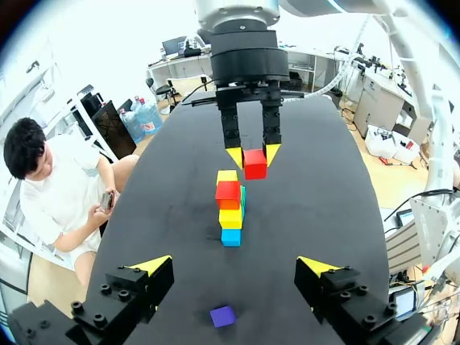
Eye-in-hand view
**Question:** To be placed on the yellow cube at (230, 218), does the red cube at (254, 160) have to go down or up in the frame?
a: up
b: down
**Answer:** b

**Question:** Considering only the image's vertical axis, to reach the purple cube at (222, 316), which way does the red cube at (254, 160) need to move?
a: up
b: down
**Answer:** b

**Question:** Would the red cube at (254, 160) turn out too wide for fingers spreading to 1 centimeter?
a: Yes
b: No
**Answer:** a

